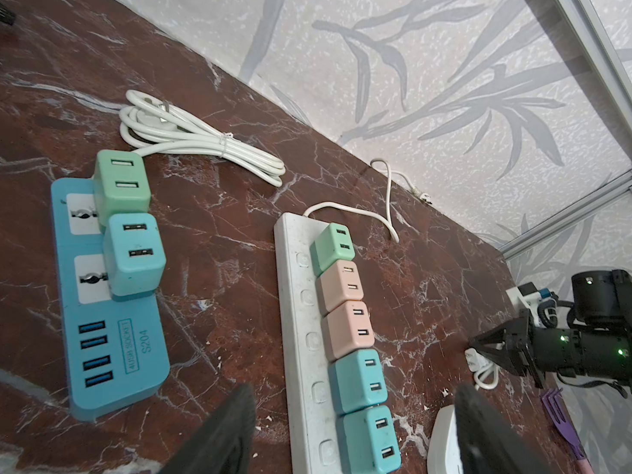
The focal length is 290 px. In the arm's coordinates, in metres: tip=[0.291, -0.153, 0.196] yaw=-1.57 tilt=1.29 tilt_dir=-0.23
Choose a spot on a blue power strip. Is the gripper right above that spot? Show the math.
Blue power strip: at (114, 336)
Spot straight below the gripper: (183, 470)
Gap right in the picture ≈ -0.074 m
Gap up in the picture ≈ 0.059 m
Picture right, in the arm's axes = (cos(yaw), sin(yaw)) = (cos(-1.57), sin(-1.57)) = (0.001, -1.000)
Picture up, in the arm's axes = (-sin(yaw), cos(yaw)) = (1.000, 0.001)
Move = gap right · picture right + gap up · picture up = -0.074 · (0.001, -1.000) + 0.059 · (1.000, 0.001) = (0.059, 0.074) m
New position = tip + move = (0.291, -0.153) + (0.059, 0.074) = (0.350, -0.079) m
Length of the move = √(0.059² + 0.074²) = 0.095 m
Lined up (within 0.02 m)? 0.095 ≥ 0.02, so no
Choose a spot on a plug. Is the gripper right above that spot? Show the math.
Plug: at (476, 360)
Spot straight below the gripper: (183, 470)
Gap right in the picture ≈ 0.384 m
Gap up in the picture ≈ 0.151 m
Picture right, in the arm's axes = (cos(yaw), sin(yaw)) = (cos(-1.57), sin(-1.57)) = (0.001, -1.000)
Picture up, in the arm's axes = (-sin(yaw), cos(yaw)) = (1.000, 0.001)
Move = gap right · picture right + gap up · picture up = 0.384 · (0.001, -1.000) + 0.151 · (1.000, 0.001) = (0.151, -0.384) m
New position = tip + move = (0.291, -0.153) + (0.151, -0.384) = (0.442, -0.537) m
Length of the move = √(0.151² + (-0.384)²) = 0.413 m
Lined up (within 0.02 m)? 0.413 ≥ 0.02, so no
